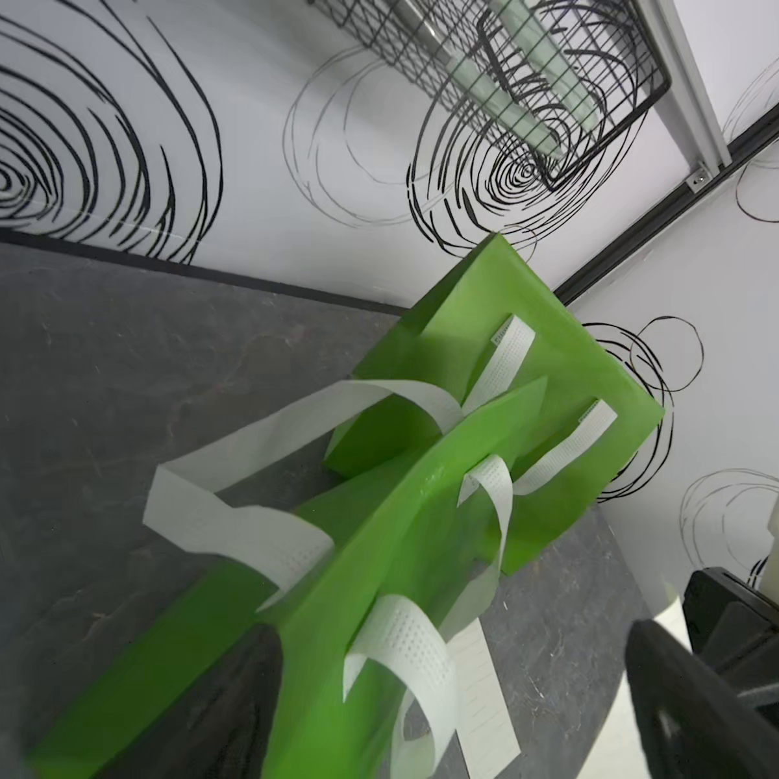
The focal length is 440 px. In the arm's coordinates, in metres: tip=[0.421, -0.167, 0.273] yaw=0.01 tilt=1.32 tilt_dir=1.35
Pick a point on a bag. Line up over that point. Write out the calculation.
Bag: pixel (437, 345)
Going straight down, the gripper lands at: (306, 694)
Gap right in the picture ≈ 0.083 m
Gap up in the picture ≈ 0.252 m
Picture right, in the arm's axes = (cos(yaw), sin(yaw)) = (cos(0.01), sin(0.01)) = (1.000, 0.010)
Picture up, in the arm's axes = (-sin(yaw), cos(yaw)) = (-0.010, 1.000)
Move = gap right × picture right + gap up × picture up = 0.083 × (1.000, 0.010) + 0.252 × (-0.010, 1.000) = (0.080, 0.253) m
Target = tip + move = (0.421, -0.167) + (0.080, 0.253) = (0.501, 0.086) m
Length of the move = √(0.080² + 0.253²) = 0.265 m
Lined up already (within 0.02 m)? 0.265 ≥ 0.02, so no
